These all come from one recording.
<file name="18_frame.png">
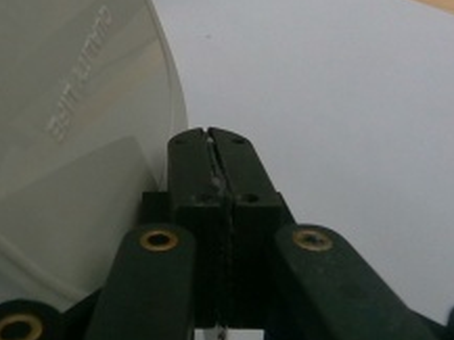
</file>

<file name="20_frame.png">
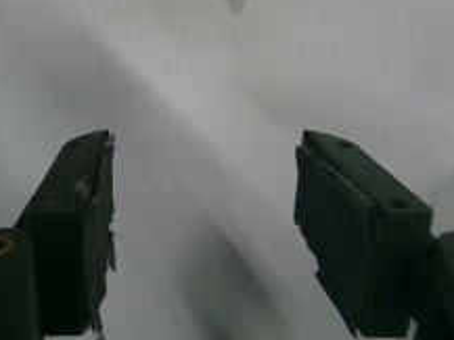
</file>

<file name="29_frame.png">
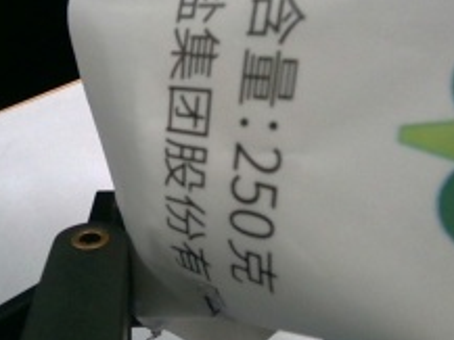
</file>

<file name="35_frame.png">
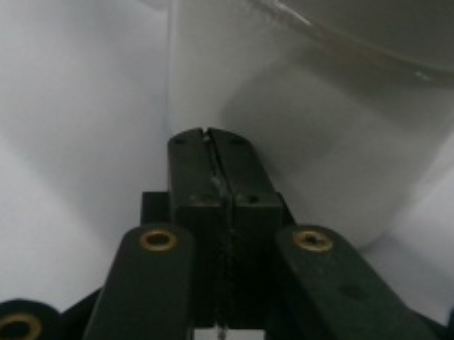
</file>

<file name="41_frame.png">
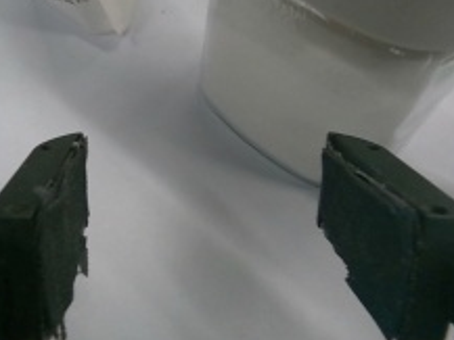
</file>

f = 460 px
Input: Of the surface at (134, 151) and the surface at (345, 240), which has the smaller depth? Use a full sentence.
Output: Weighing the surface at (134, 151) against the surface at (345, 240) for camera distance, the nearer is the surface at (345, 240).
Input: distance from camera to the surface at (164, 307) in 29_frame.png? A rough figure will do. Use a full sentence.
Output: Judging by eye, the surface at (164, 307) in 29_frame.png is 8 cm from the camera.
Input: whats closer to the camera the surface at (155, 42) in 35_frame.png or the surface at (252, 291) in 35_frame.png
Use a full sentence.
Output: Depth-wise, of the surface at (155, 42) in 35_frame.png and the surface at (252, 291) in 35_frame.png, the nearer is the surface at (252, 291) in 35_frame.png.
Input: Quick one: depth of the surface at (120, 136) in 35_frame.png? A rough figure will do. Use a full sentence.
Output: The surface at (120, 136) in 35_frame.png appears at a camera distance of 14 cm.
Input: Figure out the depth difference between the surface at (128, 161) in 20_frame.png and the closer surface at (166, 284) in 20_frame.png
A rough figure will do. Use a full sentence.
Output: Measured from the camera, the surface at (128, 161) in 20_frame.png sits behind the surface at (166, 284) in 20_frame.png by 2 cm.
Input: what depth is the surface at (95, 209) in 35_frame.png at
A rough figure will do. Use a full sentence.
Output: Seen from the camera, the surface at (95, 209) in 35_frame.png lies at a depth of 12 cm.
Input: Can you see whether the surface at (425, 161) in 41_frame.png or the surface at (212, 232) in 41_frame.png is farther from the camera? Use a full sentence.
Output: Checking the surface at (425, 161) in 41_frame.png against the surface at (212, 232) in 41_frame.png, the farther from the camera turns out to be the surface at (425, 161) in 41_frame.png.
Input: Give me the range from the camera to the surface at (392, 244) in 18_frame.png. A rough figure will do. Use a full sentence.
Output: The depth at the surface at (392, 244) in 18_frame.png is 23 cm.
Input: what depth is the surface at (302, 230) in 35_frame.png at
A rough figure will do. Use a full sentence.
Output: The depth of the surface at (302, 230) in 35_frame.png is 8 cm.
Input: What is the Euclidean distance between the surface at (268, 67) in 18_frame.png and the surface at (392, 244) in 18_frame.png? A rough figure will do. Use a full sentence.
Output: The 3D distance between the surface at (268, 67) in 18_frame.png and the surface at (392, 244) in 18_frame.png comes to 13 cm.
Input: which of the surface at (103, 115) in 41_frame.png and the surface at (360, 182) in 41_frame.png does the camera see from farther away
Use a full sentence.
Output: Between the surface at (103, 115) in 41_frame.png and the surface at (360, 182) in 41_frame.png, the one lying at greater depth is the surface at (103, 115) in 41_frame.png.
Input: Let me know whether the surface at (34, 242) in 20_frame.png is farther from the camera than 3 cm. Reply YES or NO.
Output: YES
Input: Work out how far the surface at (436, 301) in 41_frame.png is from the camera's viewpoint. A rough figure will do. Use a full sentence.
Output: The surface at (436, 301) in 41_frame.png appears at a camera distance of 8 cm.
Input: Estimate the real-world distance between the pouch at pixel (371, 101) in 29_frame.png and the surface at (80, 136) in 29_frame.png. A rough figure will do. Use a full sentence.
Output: Between the pouch at pixel (371, 101) in 29_frame.png and the surface at (80, 136) in 29_frame.png, the distance is 30 cm.
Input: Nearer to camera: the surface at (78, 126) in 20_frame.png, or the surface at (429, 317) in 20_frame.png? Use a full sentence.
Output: Checking the surface at (78, 126) in 20_frame.png against the surface at (429, 317) in 20_frame.png, the one with less depth is the surface at (429, 317) in 20_frame.png.
